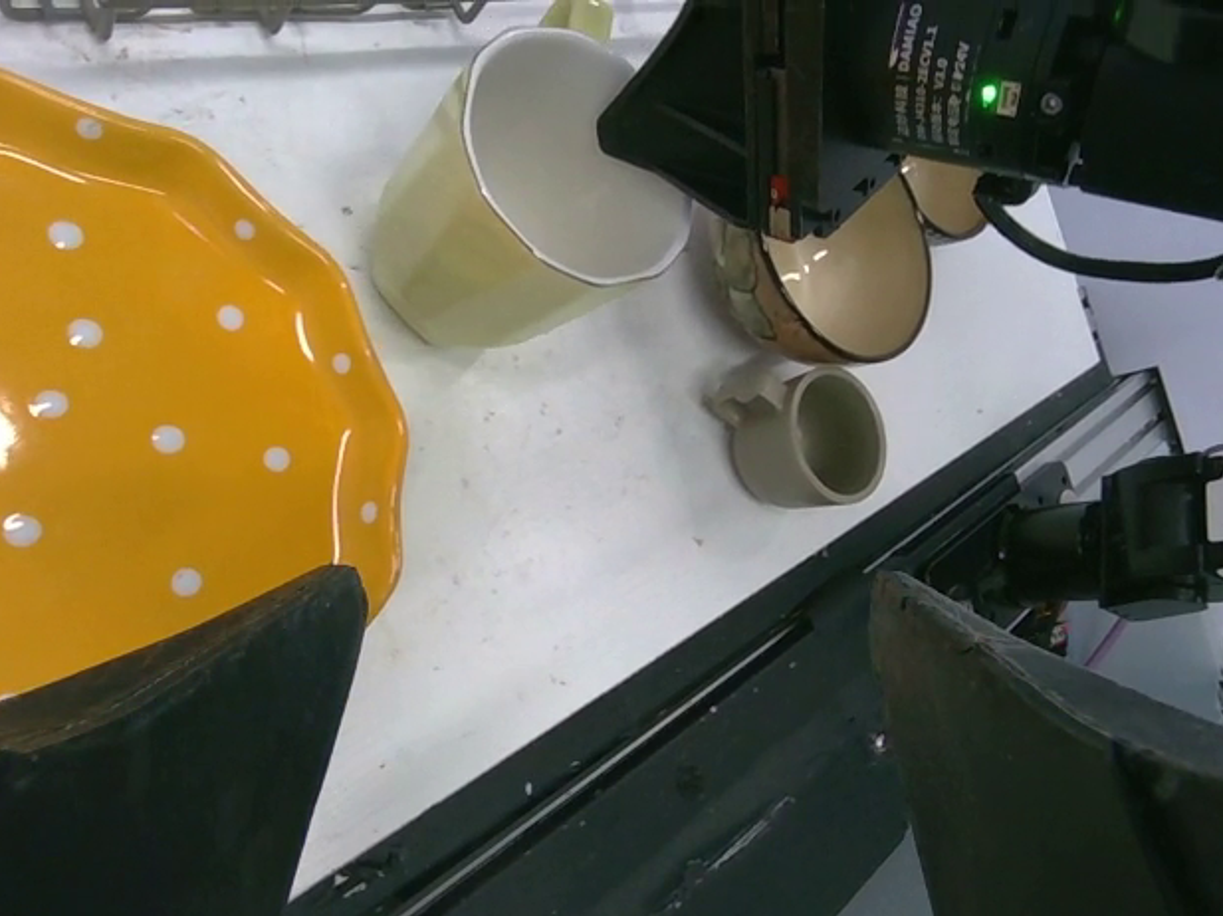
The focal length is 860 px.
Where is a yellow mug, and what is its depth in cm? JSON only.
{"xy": [482, 262], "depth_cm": 27.1}
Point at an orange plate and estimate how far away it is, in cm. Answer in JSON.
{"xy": [108, 441], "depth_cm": 23.1}
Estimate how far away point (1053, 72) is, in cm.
18.1
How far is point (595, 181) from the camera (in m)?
0.292
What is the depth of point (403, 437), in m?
0.272
